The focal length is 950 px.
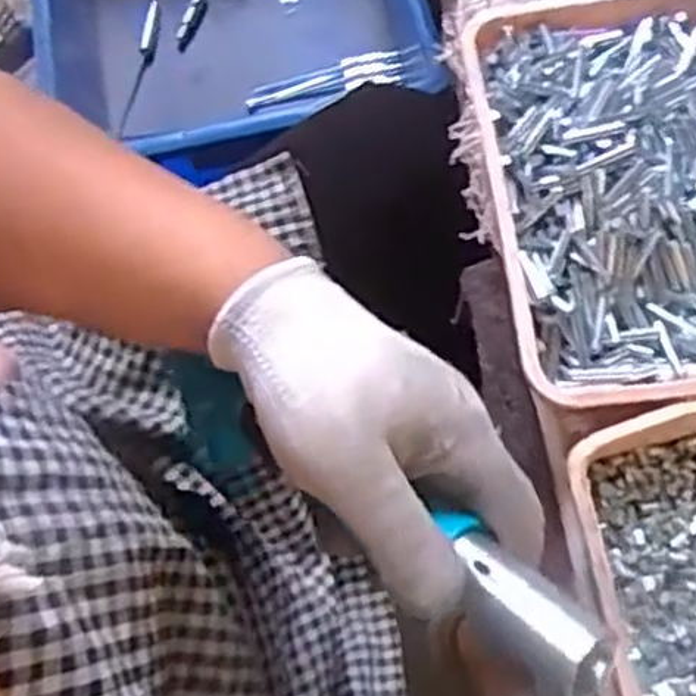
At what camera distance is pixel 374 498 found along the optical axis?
1.039 feet

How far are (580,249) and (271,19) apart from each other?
1.710ft

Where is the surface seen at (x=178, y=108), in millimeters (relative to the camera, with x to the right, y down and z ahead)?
(-150, -214, 835)

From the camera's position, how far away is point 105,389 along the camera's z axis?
1.907 feet

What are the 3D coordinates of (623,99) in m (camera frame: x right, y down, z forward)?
(0.133, -0.119, 0.440)

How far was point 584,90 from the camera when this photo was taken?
0.444 metres

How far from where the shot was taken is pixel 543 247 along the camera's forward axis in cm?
43.4

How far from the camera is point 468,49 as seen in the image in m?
0.462

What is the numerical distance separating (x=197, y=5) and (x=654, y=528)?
0.641m

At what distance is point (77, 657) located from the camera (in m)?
0.302

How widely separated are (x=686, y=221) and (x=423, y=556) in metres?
0.215

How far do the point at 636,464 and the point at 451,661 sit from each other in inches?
18.14

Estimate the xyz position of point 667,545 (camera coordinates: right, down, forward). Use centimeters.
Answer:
(13.9, 8.4, 42.3)

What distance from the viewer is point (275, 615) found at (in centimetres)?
55.9

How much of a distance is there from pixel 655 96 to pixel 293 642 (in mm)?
358

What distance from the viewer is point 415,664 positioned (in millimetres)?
847

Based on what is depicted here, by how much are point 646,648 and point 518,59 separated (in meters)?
0.271

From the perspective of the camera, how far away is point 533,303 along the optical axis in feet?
1.411
